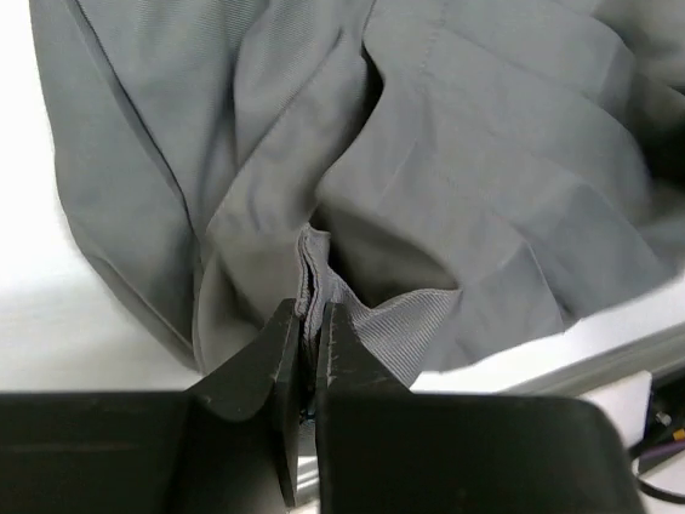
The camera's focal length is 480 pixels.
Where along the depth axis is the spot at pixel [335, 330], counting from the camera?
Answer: 11.4 cm.
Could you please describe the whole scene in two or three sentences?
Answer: Two black gripper jaws at the bottom of the photo are holding an edge of a crumpled grey cloth. The cloth is spread in folds over a pale surface. At the lower right there is a metallic-looking edge, with some dark cables beyond it.
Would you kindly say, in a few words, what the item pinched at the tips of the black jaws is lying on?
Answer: A white surface
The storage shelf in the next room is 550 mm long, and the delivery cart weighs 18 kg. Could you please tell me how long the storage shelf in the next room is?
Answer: 550 mm
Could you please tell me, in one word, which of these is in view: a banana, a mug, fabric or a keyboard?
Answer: Fabric
